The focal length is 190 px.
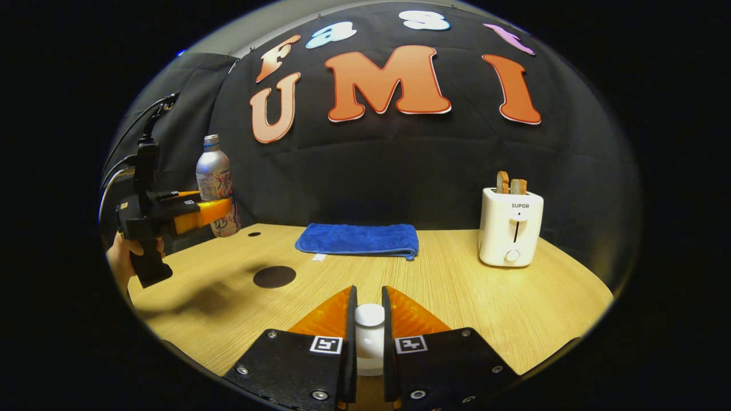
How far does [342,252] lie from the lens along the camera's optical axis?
42.9 cm

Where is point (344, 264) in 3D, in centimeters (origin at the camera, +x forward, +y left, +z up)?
(38.3, 4.9, -13.3)

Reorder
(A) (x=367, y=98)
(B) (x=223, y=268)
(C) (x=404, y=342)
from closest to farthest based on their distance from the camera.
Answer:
(C) (x=404, y=342), (B) (x=223, y=268), (A) (x=367, y=98)

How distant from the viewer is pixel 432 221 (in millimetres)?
529

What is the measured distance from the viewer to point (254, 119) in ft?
1.936

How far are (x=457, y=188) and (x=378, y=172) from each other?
0.775 ft

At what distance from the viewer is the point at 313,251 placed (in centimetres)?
44.8

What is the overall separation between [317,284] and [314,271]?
2.09 inches

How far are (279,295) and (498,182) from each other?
53.7cm

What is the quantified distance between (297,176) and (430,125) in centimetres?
47.8

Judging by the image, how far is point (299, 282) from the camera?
0.307 meters

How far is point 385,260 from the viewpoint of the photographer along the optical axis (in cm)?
39.2

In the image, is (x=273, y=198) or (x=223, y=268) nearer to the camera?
(x=223, y=268)

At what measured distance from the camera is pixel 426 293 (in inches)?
10.09

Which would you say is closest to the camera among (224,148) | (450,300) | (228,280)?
(450,300)

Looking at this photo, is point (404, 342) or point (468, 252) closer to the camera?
point (404, 342)

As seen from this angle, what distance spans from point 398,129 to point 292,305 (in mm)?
523

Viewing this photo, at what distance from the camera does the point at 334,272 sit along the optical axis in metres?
0.347

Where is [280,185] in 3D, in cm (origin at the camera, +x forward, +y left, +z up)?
(64.9, 33.8, 11.1)

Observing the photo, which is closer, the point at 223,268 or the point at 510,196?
the point at 510,196

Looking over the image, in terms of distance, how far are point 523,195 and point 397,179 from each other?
34.5cm

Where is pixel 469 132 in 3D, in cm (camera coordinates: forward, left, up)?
(39.3, -27.8, 24.1)

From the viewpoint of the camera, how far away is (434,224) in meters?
0.530
